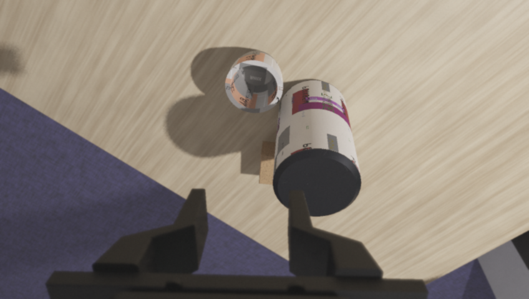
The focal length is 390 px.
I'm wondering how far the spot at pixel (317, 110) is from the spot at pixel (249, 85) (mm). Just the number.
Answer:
83
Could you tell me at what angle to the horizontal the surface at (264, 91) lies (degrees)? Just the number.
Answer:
78
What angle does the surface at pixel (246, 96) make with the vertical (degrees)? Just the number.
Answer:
7
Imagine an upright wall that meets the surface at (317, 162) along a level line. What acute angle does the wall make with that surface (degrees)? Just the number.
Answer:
90
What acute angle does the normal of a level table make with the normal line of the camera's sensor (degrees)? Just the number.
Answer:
35
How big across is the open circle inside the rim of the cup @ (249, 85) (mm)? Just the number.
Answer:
41
